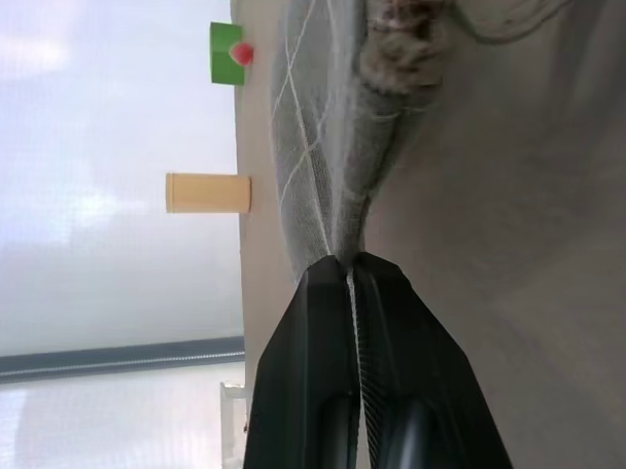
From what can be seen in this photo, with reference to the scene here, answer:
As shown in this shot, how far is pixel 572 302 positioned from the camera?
8.7 centimetres

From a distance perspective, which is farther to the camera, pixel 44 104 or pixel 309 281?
pixel 44 104

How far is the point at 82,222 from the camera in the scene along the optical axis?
79.9 centimetres

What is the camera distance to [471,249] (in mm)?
112

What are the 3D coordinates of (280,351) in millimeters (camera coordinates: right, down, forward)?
(-5, 19, 67)

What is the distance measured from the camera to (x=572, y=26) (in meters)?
0.086

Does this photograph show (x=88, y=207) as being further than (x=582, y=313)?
Yes

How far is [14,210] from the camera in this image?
76.3 centimetres

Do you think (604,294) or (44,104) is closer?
(604,294)

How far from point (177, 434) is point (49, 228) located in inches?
18.53

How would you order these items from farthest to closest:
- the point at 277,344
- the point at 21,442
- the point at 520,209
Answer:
the point at 21,442
the point at 520,209
the point at 277,344

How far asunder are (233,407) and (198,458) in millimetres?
319

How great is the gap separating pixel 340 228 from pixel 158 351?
0.822 m

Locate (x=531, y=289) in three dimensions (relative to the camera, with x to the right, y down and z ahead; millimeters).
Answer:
(52, 13, 97)

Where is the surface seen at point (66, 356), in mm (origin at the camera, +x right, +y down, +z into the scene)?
(-480, 238, 781)

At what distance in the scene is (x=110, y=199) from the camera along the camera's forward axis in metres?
0.815

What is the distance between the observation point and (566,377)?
0.088m

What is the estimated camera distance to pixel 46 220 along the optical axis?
779 mm

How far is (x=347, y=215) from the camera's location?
0.293ft

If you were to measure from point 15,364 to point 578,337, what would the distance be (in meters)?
0.944

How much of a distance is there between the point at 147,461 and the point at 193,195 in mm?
545

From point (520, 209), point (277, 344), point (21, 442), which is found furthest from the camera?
point (21, 442)

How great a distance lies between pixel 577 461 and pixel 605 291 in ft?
0.124
